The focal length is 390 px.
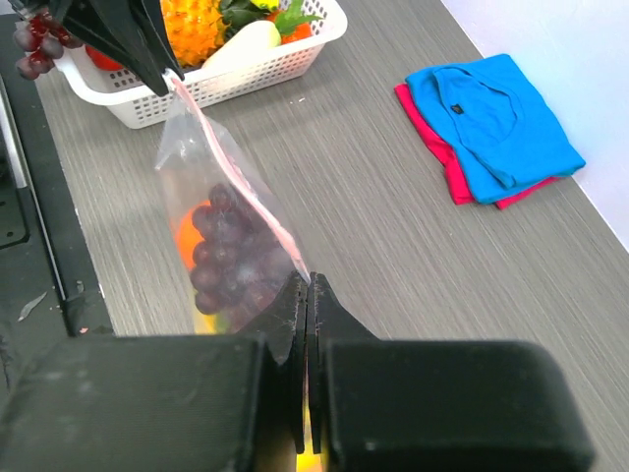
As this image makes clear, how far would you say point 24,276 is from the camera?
0.411 m

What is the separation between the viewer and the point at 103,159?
0.481 m

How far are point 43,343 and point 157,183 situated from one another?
0.215 metres

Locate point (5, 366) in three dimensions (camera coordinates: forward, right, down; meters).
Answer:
(0.377, -0.307, 0.129)

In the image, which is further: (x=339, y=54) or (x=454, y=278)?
(x=339, y=54)

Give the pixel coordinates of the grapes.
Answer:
(231, 250)

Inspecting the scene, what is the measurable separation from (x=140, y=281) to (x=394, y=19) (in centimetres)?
61.1

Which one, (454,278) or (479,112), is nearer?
(454,278)

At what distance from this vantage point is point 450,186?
1.830 ft

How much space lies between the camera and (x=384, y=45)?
0.654 meters

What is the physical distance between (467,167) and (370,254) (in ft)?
0.642

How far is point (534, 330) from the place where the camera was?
0.507m

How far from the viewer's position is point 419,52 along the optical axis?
0.664m

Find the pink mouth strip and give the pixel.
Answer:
(246,192)

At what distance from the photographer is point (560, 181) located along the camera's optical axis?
0.616 m

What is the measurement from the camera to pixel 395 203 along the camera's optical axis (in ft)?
1.771

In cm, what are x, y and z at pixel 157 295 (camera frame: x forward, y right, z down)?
(43.3, -17.9, 6.8)

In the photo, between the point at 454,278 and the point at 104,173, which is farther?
the point at 454,278
